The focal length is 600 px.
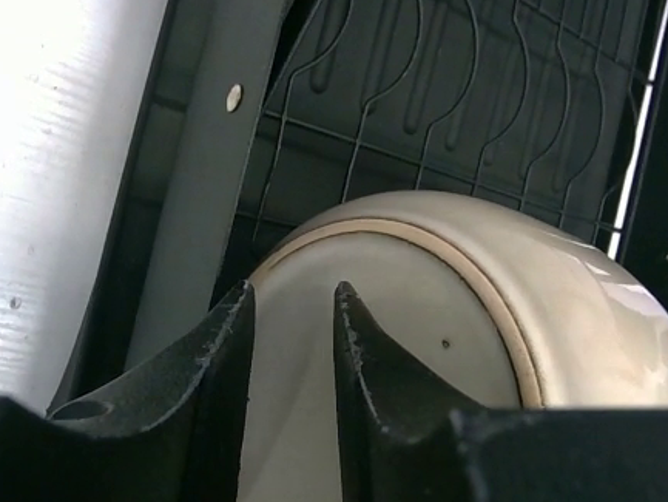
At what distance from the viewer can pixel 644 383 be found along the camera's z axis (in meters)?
0.14

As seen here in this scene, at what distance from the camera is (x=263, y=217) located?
0.25 metres

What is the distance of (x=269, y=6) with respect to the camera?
15.7 cm

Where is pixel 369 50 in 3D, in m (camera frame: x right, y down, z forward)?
(0.016, -0.092, 0.273)

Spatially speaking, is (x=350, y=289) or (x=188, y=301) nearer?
(x=350, y=289)

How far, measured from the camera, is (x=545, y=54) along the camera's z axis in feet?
1.10

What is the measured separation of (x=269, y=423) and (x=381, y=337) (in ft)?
0.20

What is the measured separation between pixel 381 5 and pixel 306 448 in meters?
0.20

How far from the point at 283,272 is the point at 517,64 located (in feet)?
0.75

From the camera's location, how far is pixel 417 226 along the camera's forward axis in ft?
0.48

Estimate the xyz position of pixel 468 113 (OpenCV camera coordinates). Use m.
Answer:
(0.070, -0.072, 0.314)

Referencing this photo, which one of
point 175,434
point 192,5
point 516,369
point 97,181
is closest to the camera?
point 175,434

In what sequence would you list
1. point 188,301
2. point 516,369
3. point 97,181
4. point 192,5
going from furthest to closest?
point 97,181
point 192,5
point 188,301
point 516,369

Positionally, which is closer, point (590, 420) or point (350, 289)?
point (590, 420)

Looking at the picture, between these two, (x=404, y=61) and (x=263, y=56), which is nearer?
(x=263, y=56)

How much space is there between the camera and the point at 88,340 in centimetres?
21.3

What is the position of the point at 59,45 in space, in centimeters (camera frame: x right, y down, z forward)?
(-10.3, -7.7, 22.0)

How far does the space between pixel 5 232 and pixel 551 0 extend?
0.30 meters

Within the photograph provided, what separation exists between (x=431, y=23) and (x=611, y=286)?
0.19 metres

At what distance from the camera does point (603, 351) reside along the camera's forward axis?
0.13 meters

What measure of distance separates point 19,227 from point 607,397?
0.665ft

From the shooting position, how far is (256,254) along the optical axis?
0.26 metres

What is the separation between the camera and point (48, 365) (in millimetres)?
235
